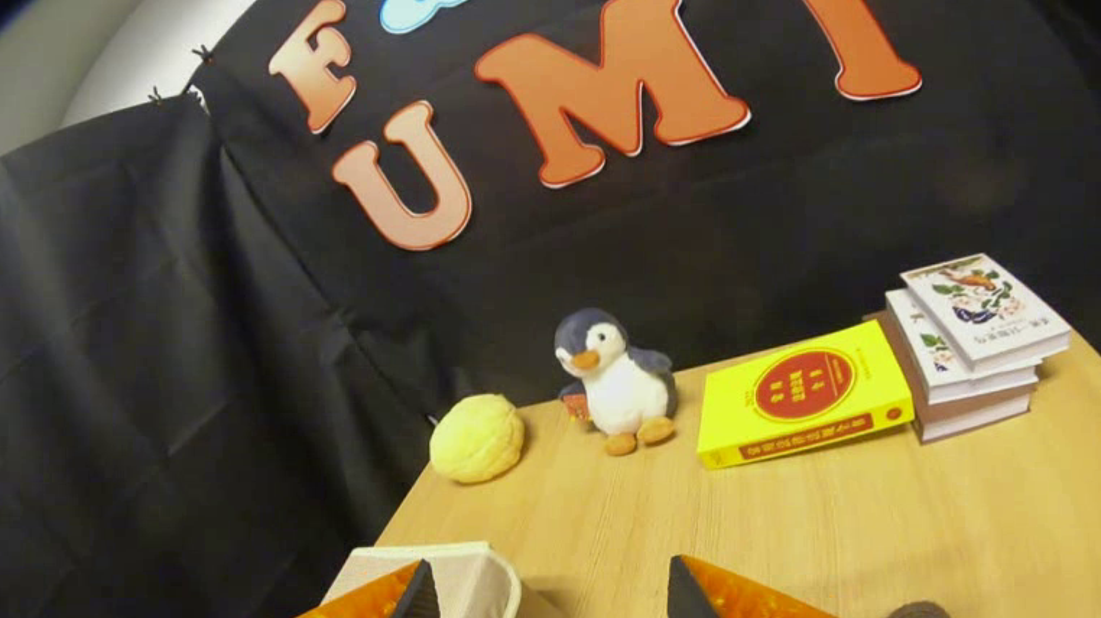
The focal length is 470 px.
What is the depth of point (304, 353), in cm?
108.1
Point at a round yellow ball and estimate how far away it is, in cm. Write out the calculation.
Location: (474, 446)
Edges: (431, 438), (523, 438)
Apparent span = 523 - 431 = 92 px
Real span ≈ 15.2 cm
Distance = focal length · real span / apparent span = 470 · 15.2 / 92 = 77.7 cm
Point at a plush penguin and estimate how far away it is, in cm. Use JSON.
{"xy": [622, 371], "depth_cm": 65.7}
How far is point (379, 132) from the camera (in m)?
0.772
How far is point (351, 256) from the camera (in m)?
1.007
